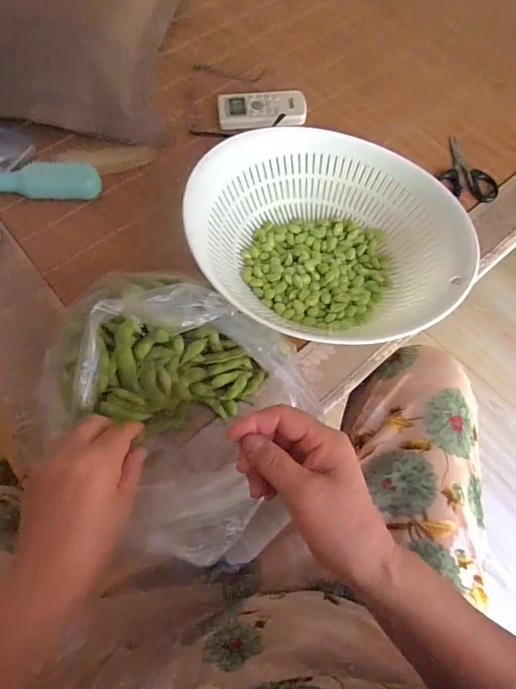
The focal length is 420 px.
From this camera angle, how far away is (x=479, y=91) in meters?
0.675

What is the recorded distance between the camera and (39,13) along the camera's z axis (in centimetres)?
57.9

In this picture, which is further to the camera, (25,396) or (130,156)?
(130,156)

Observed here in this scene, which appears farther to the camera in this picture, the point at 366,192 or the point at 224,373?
the point at 366,192

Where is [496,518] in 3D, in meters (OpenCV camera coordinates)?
(0.502, 0.366, 0.880)

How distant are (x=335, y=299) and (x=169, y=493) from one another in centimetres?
25.3

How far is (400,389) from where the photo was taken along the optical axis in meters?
0.463

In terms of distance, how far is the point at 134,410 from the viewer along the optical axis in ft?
1.329

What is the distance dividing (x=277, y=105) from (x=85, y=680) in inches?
27.81

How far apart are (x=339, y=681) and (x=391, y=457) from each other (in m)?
0.206

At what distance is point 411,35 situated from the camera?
26.46 inches

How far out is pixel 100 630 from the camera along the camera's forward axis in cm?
39.5

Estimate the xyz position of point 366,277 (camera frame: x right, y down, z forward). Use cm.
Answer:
(12.2, -7.6, 47.4)

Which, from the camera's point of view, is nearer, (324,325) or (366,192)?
(324,325)

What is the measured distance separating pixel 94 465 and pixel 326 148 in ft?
1.350

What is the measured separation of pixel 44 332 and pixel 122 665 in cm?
33.0

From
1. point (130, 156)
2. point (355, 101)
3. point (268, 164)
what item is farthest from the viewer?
point (355, 101)

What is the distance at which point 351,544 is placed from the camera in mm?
263

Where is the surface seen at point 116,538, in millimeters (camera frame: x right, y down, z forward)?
(-105, 144, 311)

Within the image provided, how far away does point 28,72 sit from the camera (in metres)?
0.603

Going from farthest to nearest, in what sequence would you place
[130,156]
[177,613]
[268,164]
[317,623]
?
[130,156]
[268,164]
[177,613]
[317,623]

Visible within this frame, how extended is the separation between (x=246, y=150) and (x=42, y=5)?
1.289 ft

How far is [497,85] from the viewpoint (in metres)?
0.665
